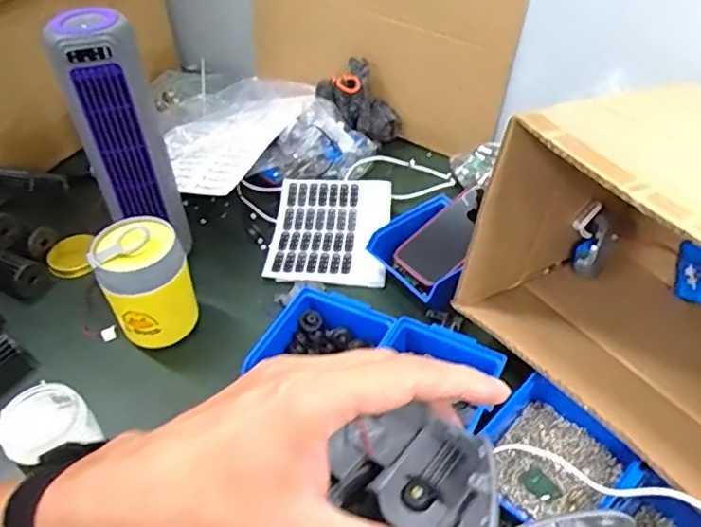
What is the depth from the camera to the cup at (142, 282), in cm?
66.9
